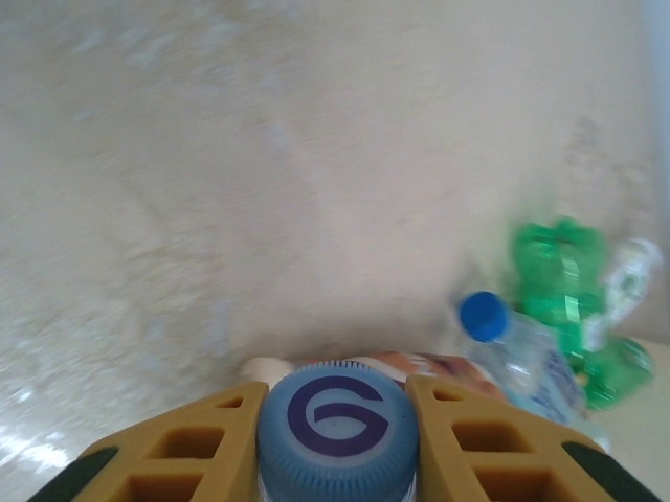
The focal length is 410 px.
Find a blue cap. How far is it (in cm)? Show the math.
Location: (338, 429)
Edge pixels: (258, 431), (417, 431)
Size in pixels = 417 - 258 = 159 px
Actual size ≈ 2.8 cm
Depth = focal length * actual size / size in pixels = 410 * 2.8 / 159 = 7.2 cm
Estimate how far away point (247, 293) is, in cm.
20.1
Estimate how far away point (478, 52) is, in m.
0.268
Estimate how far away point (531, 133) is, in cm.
32.2
